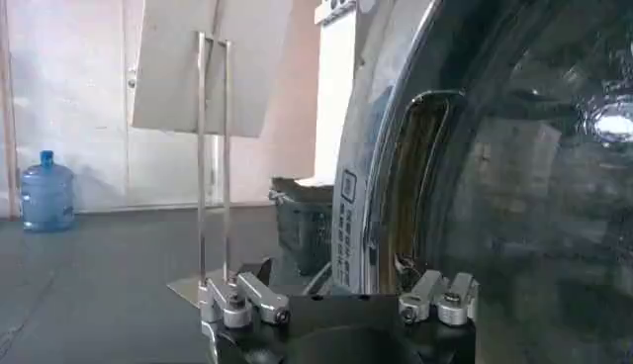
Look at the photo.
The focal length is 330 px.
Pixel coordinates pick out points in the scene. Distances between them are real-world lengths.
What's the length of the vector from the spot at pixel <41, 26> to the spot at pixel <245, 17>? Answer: 195 centimeters.
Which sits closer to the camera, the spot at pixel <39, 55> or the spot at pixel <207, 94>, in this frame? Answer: The spot at pixel <207, 94>.
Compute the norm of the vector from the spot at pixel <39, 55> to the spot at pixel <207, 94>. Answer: 188 centimeters.
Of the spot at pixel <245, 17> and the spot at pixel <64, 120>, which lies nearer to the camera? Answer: The spot at pixel <245, 17>.
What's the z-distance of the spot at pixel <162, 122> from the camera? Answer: 122 centimeters.
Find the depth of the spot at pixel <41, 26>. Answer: 224 centimeters.
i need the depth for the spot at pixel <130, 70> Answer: 257 centimeters.
